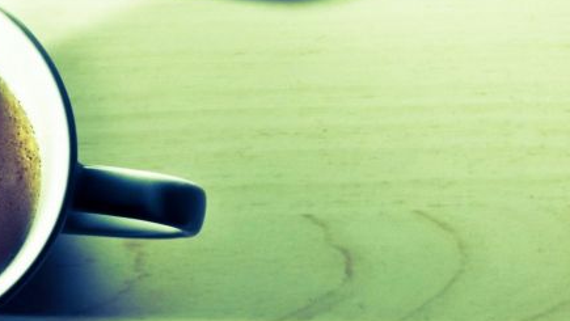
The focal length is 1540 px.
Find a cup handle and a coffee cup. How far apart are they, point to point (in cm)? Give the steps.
Cup handle: pixel (134, 205), depth ≈ 35.8 cm
Coffee cup: pixel (46, 156), depth ≈ 36.8 cm
Difference across the image ≈ 2.4 cm
Depth difference = 36.8 - 35.8 = 1.0 cm
Distance = √(difference across the image² + depth difference²) = √(2.4² + 1.0²) = 2.6 cm
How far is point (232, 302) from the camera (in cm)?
41.6
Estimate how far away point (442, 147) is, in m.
0.415
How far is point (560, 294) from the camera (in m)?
0.415
